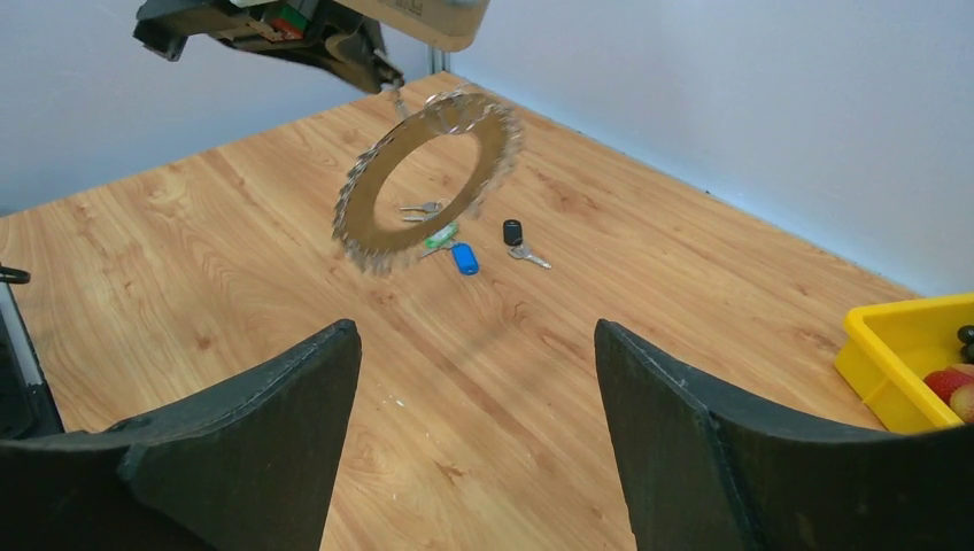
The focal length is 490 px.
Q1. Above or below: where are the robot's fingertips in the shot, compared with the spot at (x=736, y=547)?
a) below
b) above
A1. b)

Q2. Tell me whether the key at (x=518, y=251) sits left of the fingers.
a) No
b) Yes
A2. a)

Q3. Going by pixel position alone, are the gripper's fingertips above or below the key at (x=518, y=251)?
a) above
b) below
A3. b)

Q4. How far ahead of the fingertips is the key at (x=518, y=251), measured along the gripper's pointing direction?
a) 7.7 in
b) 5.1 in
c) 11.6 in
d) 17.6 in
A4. c)

